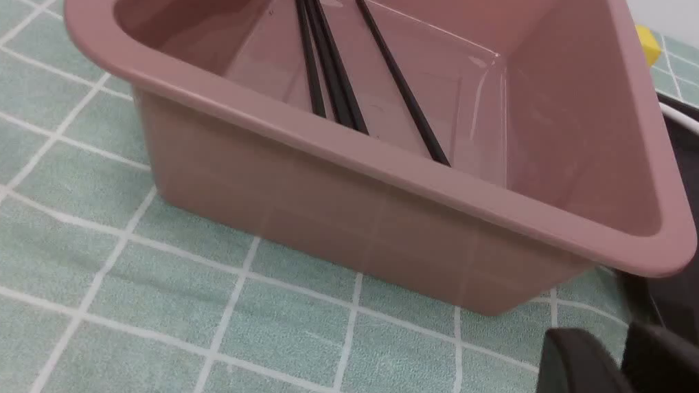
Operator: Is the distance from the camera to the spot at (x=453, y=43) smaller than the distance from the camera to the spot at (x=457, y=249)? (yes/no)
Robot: no
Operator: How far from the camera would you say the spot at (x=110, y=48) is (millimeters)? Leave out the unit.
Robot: 186
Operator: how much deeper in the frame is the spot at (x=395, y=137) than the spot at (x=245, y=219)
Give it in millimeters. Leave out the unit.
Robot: 90
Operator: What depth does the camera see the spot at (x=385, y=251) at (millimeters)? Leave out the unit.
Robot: 248
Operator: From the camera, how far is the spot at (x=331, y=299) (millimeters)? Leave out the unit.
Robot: 255
